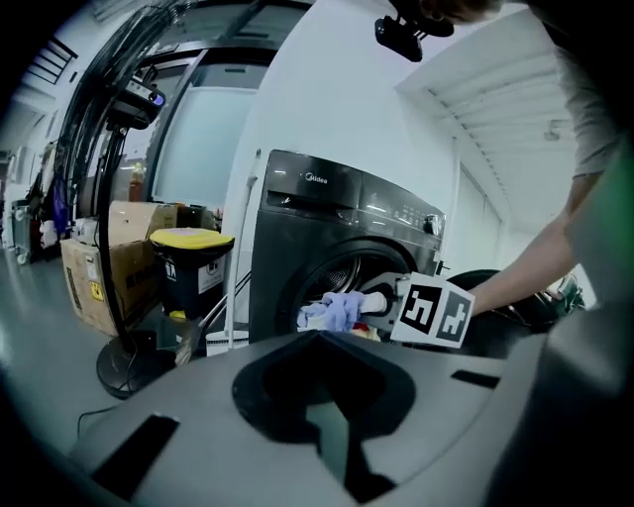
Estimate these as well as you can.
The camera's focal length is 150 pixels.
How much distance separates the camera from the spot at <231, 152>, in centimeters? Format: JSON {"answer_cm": 107.9}
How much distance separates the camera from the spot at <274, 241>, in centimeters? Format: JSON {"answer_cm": 30.4}
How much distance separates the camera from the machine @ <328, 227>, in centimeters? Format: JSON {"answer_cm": 31.5}
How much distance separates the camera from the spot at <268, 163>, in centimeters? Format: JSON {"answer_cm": 27.3}
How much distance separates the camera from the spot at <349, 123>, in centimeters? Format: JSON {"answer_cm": 95.1}
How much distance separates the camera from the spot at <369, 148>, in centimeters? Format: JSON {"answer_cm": 103.8}
